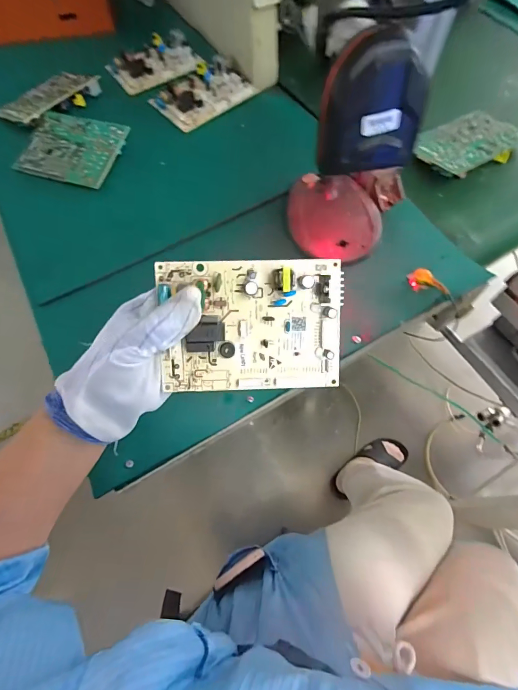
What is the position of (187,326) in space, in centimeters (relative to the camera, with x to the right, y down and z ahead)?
(-5.0, -1.3, 25.2)

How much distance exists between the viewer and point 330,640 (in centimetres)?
37.9

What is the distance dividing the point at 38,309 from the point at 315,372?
1.029 feet

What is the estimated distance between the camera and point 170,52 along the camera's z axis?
60.9 cm

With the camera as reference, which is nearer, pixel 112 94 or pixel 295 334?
pixel 295 334

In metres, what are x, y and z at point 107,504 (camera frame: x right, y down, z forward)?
(-0.556, 0.586, 1.337)

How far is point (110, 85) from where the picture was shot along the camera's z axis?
0.589 m

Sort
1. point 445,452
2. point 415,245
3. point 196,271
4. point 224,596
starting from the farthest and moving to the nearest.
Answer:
point 445,452 → point 224,596 → point 415,245 → point 196,271

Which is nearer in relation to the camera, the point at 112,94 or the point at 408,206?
the point at 408,206

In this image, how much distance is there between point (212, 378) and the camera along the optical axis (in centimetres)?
28.7

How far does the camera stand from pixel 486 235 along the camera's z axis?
431 millimetres

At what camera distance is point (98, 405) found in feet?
0.863

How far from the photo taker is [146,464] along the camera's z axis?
0.330 metres

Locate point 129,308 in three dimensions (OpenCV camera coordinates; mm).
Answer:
(-100, -29, 282)

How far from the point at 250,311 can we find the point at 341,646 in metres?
0.357

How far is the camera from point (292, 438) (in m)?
1.138

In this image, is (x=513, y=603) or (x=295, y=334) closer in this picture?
(x=295, y=334)

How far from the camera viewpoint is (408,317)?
384 mm

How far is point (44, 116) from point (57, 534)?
4.084 ft

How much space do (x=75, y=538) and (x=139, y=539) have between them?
0.235 metres

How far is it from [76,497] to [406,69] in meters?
1.454

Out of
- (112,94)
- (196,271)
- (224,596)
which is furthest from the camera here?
(112,94)

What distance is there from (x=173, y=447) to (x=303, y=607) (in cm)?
26.4
